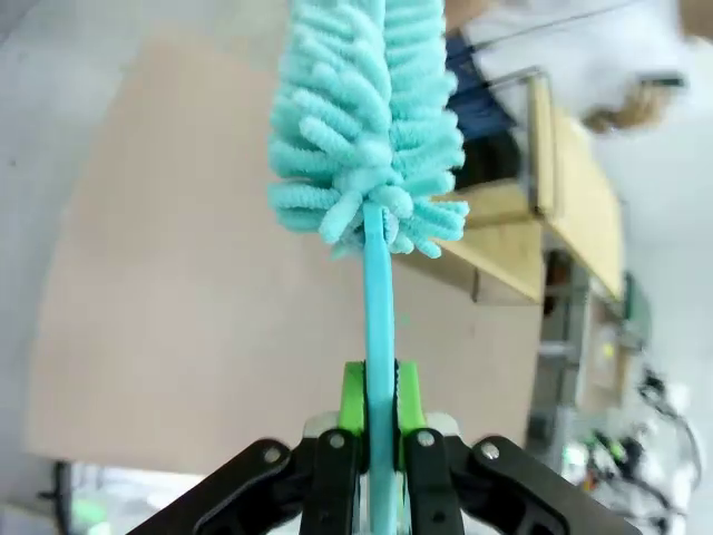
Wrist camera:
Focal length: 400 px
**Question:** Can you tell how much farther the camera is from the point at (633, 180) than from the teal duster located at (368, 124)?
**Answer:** about 2.2 meters

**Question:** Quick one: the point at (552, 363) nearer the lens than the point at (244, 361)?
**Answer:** no

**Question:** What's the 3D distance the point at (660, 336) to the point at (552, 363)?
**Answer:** about 1.0 meters

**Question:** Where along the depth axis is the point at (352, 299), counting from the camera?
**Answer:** about 0.7 meters

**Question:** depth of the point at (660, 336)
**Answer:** about 2.8 meters

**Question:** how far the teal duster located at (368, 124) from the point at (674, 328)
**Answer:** about 3.7 meters

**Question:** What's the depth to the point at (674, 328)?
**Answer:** about 2.7 meters

